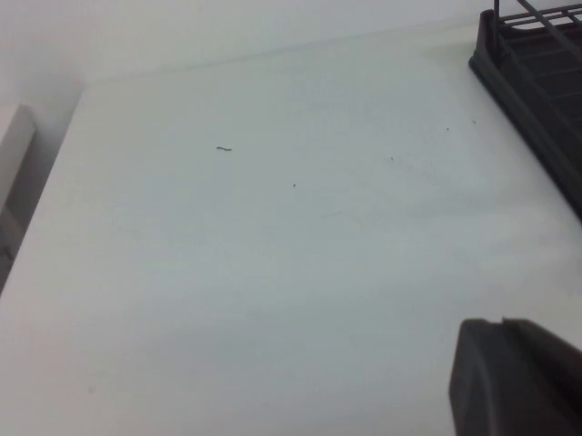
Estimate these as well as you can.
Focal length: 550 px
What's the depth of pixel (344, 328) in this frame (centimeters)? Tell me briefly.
Roughly 29.8 centimeters from the viewpoint.
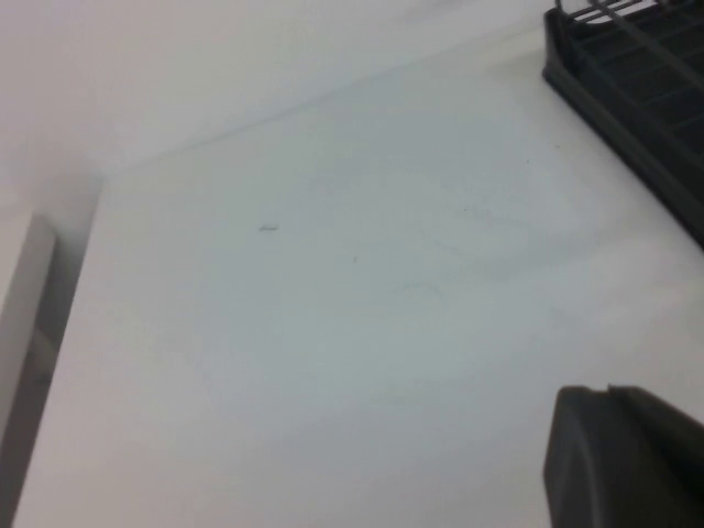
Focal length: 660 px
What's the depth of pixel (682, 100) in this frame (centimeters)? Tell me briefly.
Roughly 41.1 centimeters from the viewpoint.
